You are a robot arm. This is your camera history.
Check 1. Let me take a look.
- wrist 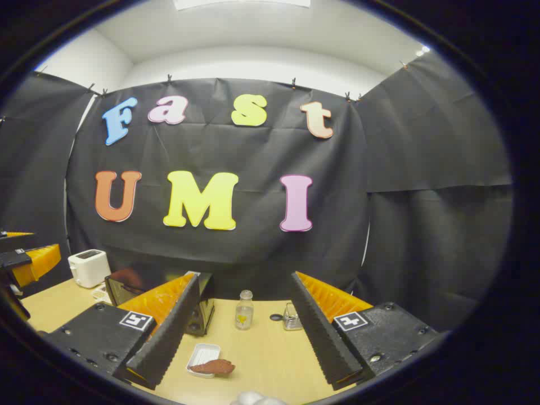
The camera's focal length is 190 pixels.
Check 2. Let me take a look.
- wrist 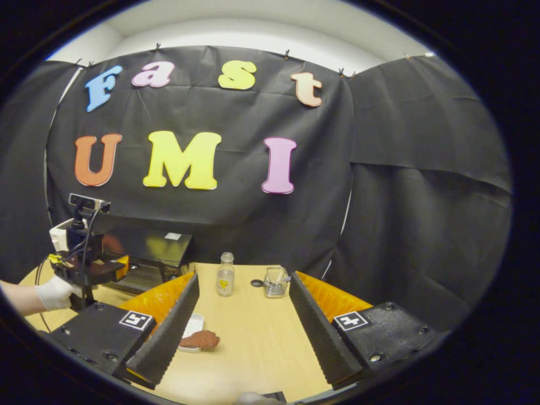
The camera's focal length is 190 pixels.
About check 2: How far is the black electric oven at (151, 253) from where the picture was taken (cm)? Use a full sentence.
Looking through the camera, the black electric oven at (151, 253) is about 41.2 centimetres away.
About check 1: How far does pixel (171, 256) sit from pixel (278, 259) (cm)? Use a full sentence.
The segment joining pixel (278, 259) and pixel (171, 256) has a length of 52.5 centimetres.
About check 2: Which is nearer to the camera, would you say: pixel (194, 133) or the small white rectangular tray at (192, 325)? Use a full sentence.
Measured from the camera, the closer of pixel (194, 133) and the small white rectangular tray at (192, 325) is the small white rectangular tray at (192, 325).
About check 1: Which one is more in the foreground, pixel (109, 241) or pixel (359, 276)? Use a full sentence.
Of pixel (109, 241) and pixel (359, 276), the camera is closer to pixel (109, 241).
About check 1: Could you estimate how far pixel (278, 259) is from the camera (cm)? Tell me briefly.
Along the camera's viewing axis, pixel (278, 259) is 81.0 centimetres out.
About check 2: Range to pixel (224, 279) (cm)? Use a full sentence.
From the look of it, pixel (224, 279) is 51.7 centimetres from the camera.
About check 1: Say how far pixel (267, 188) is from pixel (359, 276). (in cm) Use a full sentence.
Measured point to point, pixel (267, 188) and pixel (359, 276) are 76.8 centimetres apart.
